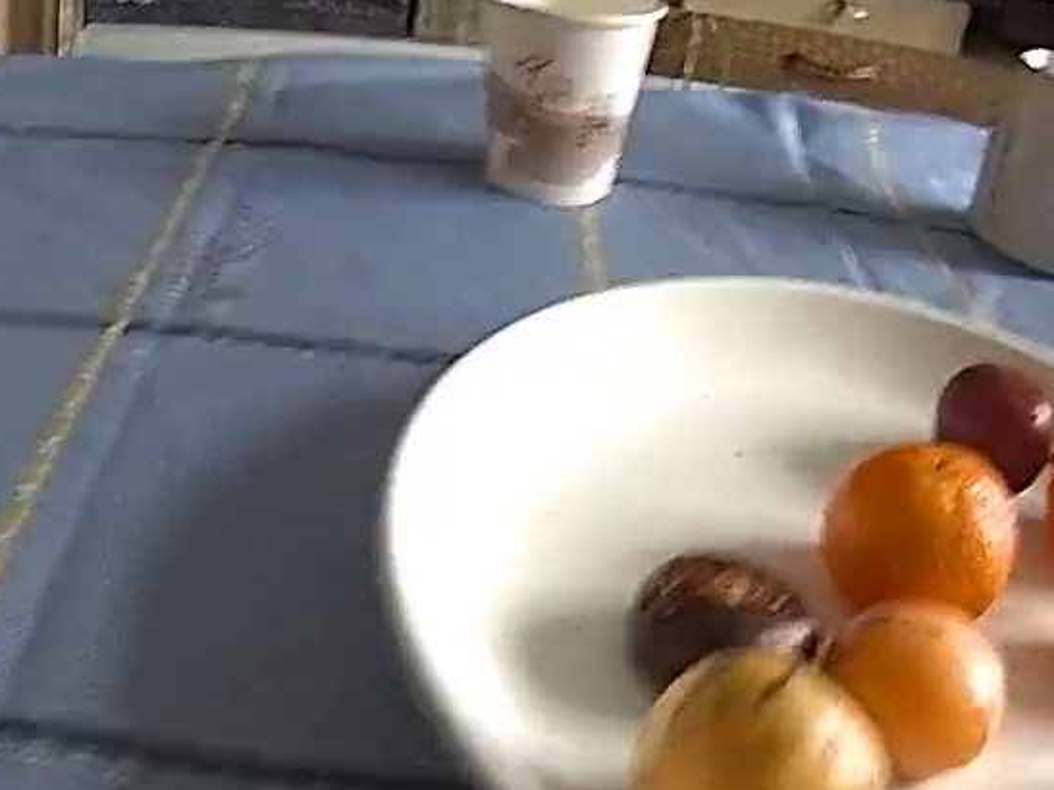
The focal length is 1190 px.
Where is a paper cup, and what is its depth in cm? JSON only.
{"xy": [559, 41], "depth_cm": 42.3}
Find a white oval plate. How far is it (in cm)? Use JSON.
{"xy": [613, 432], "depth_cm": 31.6}
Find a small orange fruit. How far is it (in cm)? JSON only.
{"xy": [923, 519], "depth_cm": 25.0}
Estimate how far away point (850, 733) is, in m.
0.190
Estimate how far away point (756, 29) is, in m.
1.226
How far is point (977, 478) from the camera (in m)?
0.256
